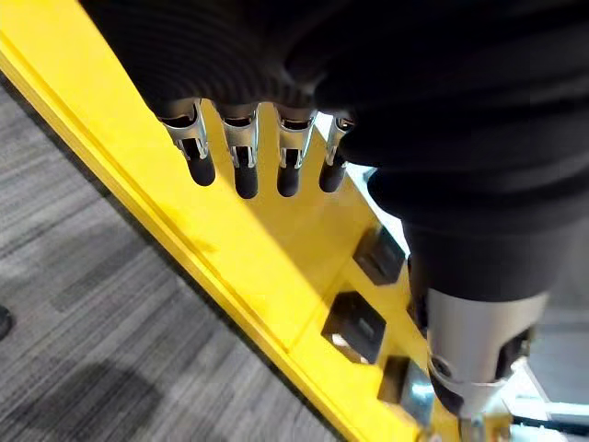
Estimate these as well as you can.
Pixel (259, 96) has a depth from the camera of 0.083 m.
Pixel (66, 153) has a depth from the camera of 0.524 m.
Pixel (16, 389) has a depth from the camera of 0.408 m.
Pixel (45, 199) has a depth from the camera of 0.488 m.
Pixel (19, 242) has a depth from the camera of 0.454 m.
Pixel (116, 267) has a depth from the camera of 0.525 m.
